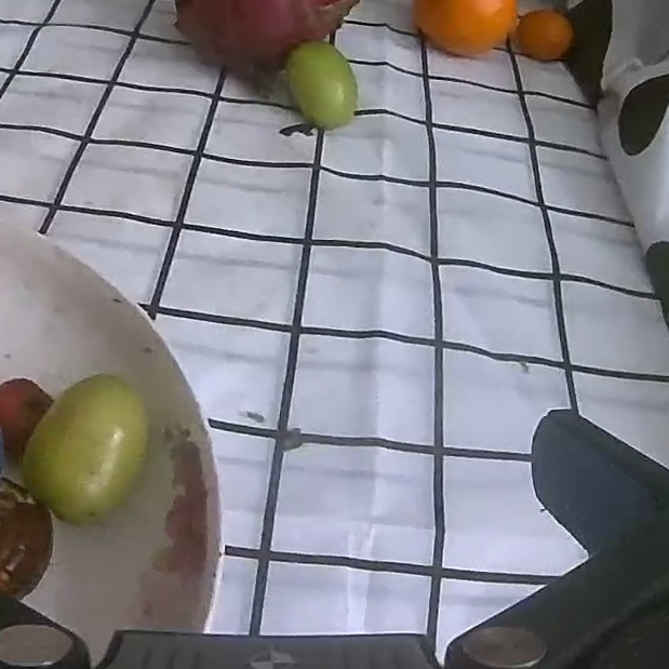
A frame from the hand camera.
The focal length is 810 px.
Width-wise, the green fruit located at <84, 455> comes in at 2.9 centimetres.
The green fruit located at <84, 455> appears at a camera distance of 18.9 centimetres.
